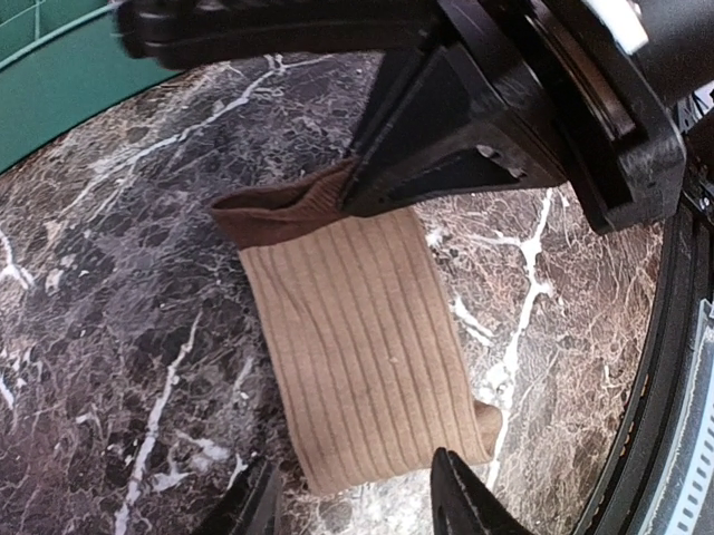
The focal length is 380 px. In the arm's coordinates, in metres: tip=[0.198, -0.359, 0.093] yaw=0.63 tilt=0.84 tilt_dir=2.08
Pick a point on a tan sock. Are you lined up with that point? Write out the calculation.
Tan sock: at (355, 317)
Spot straight below the gripper: (335, 454)
Error right in the picture ≈ 0.007 m
Error up in the picture ≈ 0.059 m
Picture right, in the arm's axes = (cos(yaw), sin(yaw)) = (cos(0.63), sin(0.63)) = (0.808, 0.589)
Picture up, in the arm's axes = (-sin(yaw), cos(yaw)) = (-0.589, 0.808)
Move = error right * picture right + error up * picture up = 0.007 * (0.808, 0.589) + 0.059 * (-0.589, 0.808) = (-0.029, 0.052) m
Goal = tip + move = (0.198, -0.359) + (-0.029, 0.052) = (0.169, -0.307) m
Distance to move = sqrt((-0.029)^2 + 0.052^2) = 0.060 m
Lined up (within 0.02 m)? 0.060 >= 0.02, so no
